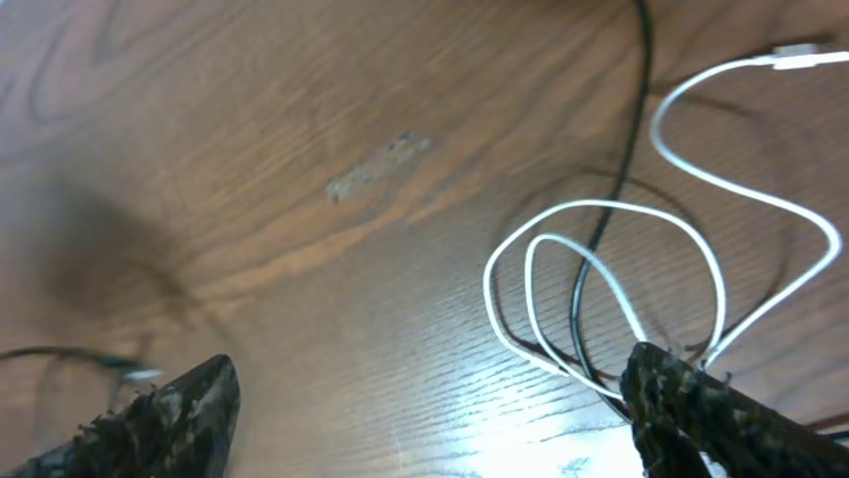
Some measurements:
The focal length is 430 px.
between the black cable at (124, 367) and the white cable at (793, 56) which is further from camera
The black cable.
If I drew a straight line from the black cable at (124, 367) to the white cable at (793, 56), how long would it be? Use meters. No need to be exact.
0.54 metres.
